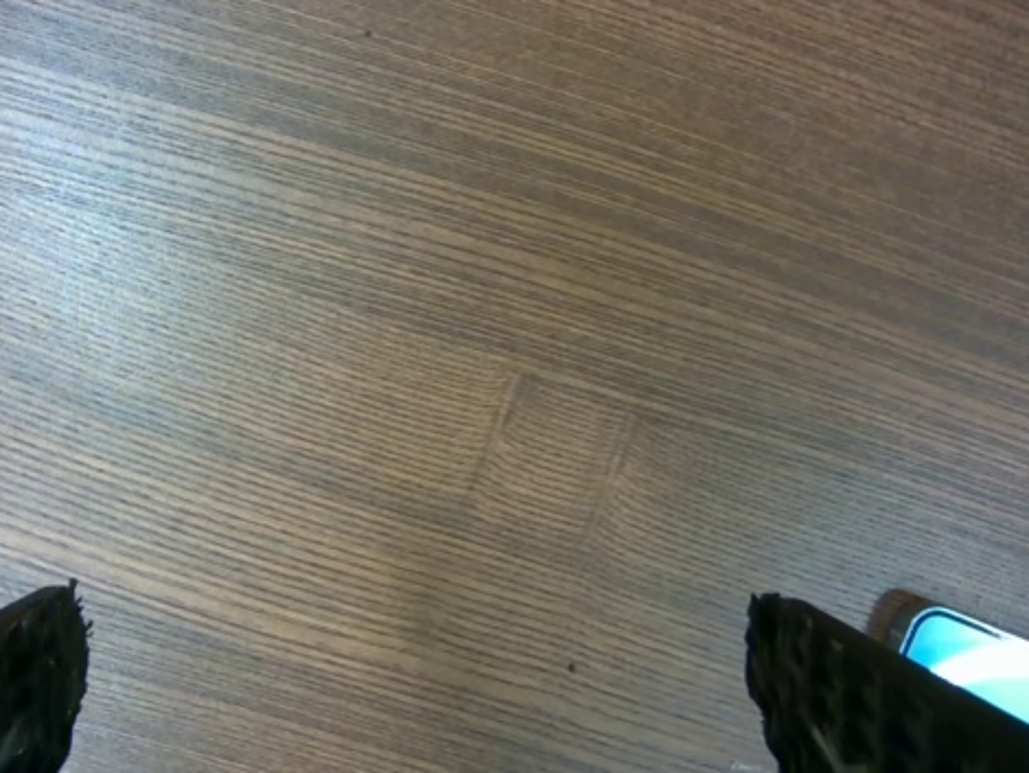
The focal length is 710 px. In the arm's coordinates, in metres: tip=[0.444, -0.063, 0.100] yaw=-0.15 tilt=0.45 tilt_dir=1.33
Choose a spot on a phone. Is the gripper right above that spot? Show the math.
Phone: at (1025, 677)
Spot straight below the gripper: (409, 496)
Gap right in the picture ≈ 0.185 m
Gap up in the picture ≈ -0.052 m
Picture right, in the arm's axes = (cos(yaw), sin(yaw)) = (cos(-0.15), sin(-0.15)) = (0.989, -0.149)
Picture up, in the arm's axes = (-sin(yaw), cos(yaw)) = (0.149, 0.989)
Move = gap right × picture right + gap up × picture up = 0.185 × (0.989, -0.149) + (-0.052) × (0.149, 0.989) = (0.175, -0.079) m
New position = tip + move = (0.444, -0.063) + (0.175, -0.079) = (0.619, -0.142) m
Distance to move = √(0.175² + (-0.079)²) = 0.192 m
Lined up (within 0.02 m)? 0.192 ≥ 0.02, so no
